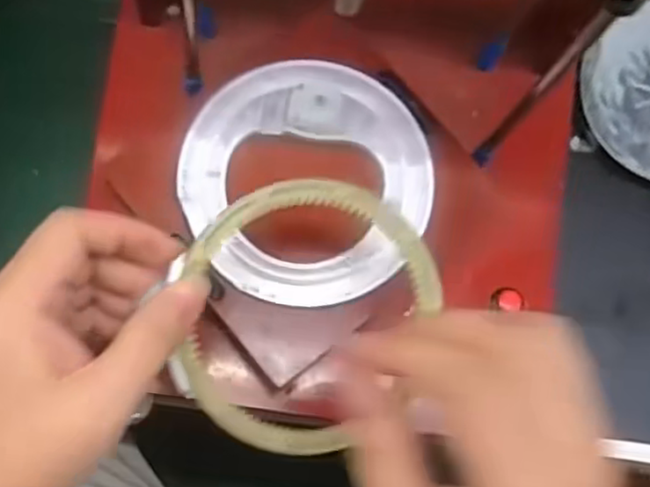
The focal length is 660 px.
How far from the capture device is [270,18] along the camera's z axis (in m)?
0.403

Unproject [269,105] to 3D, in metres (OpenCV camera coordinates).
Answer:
(-0.035, -0.074, 0.386)

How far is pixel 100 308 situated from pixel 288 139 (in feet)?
0.466

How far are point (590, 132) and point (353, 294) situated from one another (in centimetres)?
22.6

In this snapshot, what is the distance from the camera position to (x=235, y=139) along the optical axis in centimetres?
37.7

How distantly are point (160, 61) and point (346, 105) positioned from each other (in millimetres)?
117

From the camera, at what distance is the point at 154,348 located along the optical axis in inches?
10.41

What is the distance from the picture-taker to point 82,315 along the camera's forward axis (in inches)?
11.96

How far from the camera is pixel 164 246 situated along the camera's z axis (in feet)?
0.952

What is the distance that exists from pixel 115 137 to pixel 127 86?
3.5 centimetres

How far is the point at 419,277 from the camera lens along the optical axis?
1.054ft

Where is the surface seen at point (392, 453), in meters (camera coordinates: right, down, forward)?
(0.023, 0.074, 0.231)

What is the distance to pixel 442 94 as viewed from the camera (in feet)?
1.476

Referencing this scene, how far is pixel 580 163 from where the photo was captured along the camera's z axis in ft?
1.617

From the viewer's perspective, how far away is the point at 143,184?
369 mm

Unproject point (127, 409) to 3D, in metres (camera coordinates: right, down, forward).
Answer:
(-0.081, 0.067, 0.252)
